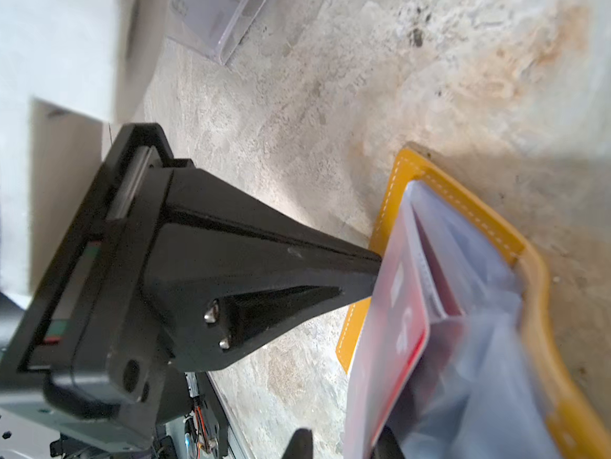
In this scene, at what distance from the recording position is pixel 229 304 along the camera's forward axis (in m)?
0.14

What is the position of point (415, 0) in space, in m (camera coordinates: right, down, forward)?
(0.036, -0.069, 0.115)

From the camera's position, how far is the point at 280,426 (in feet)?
0.86

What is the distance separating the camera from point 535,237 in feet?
0.29

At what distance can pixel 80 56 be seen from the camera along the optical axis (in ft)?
0.20

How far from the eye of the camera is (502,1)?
0.09m

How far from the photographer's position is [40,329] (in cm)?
9.4

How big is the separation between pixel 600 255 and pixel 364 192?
0.09m

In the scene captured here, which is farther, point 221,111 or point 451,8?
point 221,111

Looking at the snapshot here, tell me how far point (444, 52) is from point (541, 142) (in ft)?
0.14

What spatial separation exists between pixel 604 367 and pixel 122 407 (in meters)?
0.13

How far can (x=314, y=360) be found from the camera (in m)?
0.20

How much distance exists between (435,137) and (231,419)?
35.0cm

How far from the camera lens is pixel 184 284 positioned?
105 mm

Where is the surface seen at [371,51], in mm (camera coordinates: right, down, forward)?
(26, -63, 136)

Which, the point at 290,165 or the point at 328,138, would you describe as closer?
the point at 328,138
